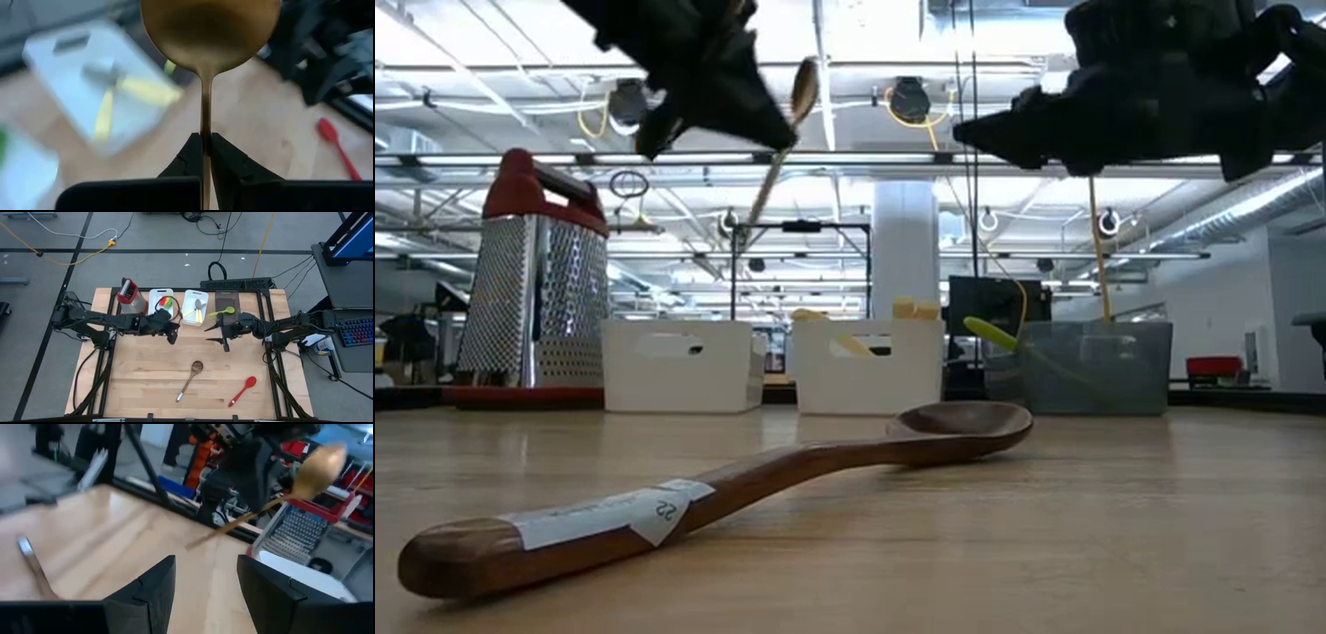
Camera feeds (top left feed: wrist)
- Is the spot at pixel (211, 125) located more distant from the camera compared to the spot at pixel (37, 41)? True or false?
- true
- Please give distance of the gold ladle located at (208, 35) from the spot at pixel (218, 140). Use inches.
- 2.2 inches
- The gold ladle located at (208, 35) — depth in inches?
- 4.0 inches
- Distance of the spot at pixel (81, 178) from camera < 19 inches? True or false?
- true
